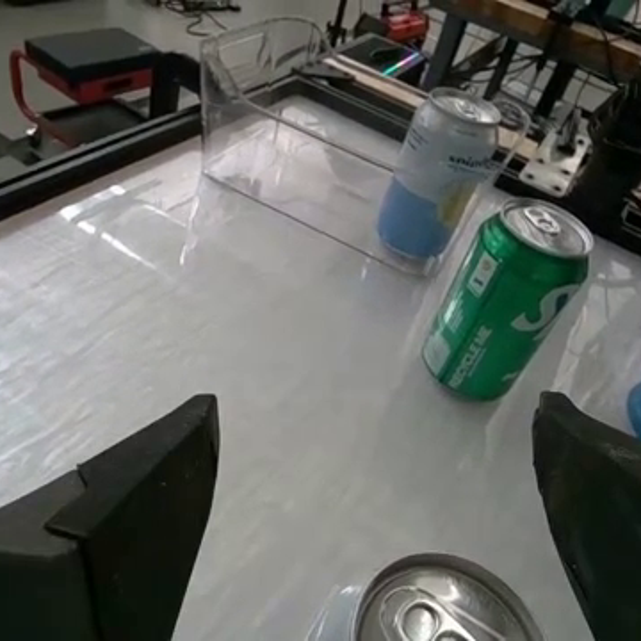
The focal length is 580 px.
Length of the green can (longest side) in cm? Answer in JSON.
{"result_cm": 12.8}
I'm wondering whether the green can is less wide than 10 centimetres. Answer in JSON.
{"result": true}
Compute the depth of the green can in camera coordinates. (Unit: cm) Answer in JSON.
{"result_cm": 31.1}
